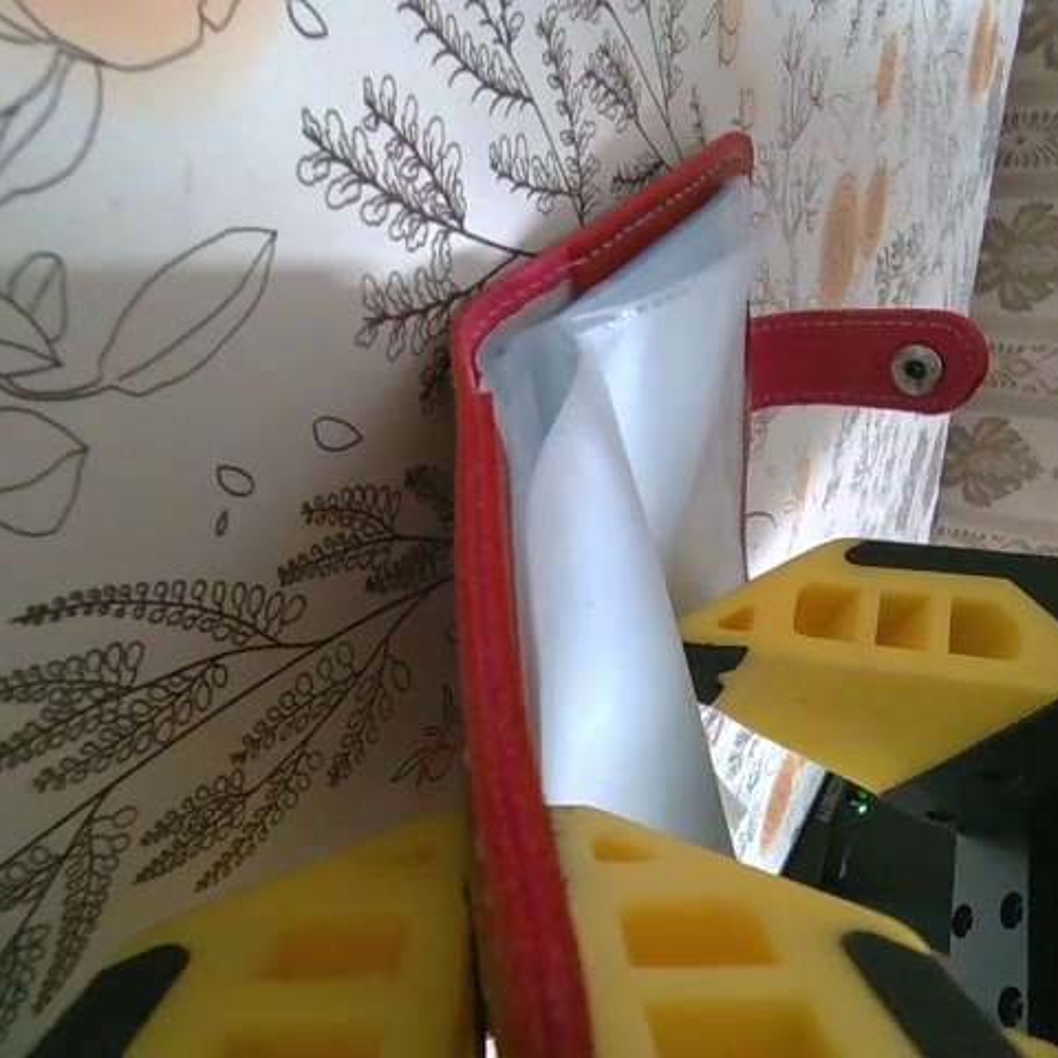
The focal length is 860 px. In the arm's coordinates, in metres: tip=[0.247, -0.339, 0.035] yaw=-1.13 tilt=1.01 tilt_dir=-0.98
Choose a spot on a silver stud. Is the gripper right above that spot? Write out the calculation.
Silver stud: at (918, 369)
Going straight down, the gripper lands at: (372, 786)
Gap right in the picture ≈ 0.106 m
Gap up in the picture ≈ 0.040 m
Picture right, in the arm's axes = (cos(yaw), sin(yaw)) = (cos(-1.13), sin(-1.13)) = (0.427, -0.904)
Picture up, in the arm's axes = (-sin(yaw), cos(yaw)) = (0.904, 0.427)
Move = gap right · picture right + gap up · picture up = 0.106 · (0.427, -0.904) + 0.040 · (0.904, 0.427) = (0.081, -0.079) m
Goal = tip + move = (0.247, -0.339) + (0.081, -0.079) = (0.328, -0.418) m
Length of the move = √(0.081² + (-0.079)²) = 0.113 m
Lined up (within 0.02 m)? 0.113 ≥ 0.02, so no
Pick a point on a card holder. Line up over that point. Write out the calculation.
Card holder: at (613, 364)
Going straight down, the gripper lands at: (372, 786)
Gap right in the picture ≈ 0.044 m
Gap up in the picture ≈ 0.046 m
Picture right, in the arm's axes = (cos(yaw), sin(yaw)) = (cos(-1.13), sin(-1.13)) = (0.427, -0.904)
Picture up, in the arm's axes = (-sin(yaw), cos(yaw)) = (0.904, 0.427)
Move = gap right · picture right + gap up · picture up = 0.044 · (0.427, -0.904) + 0.046 · (0.904, 0.427) = (0.060, -0.020) m
Goal = tip + move = (0.247, -0.339) + (0.060, -0.020) = (0.307, -0.359) m
Length of the move = √(0.060² + (-0.020)²) = 0.063 m
Lined up before moving (within 0.02 m)? 0.063 ≥ 0.02, so no
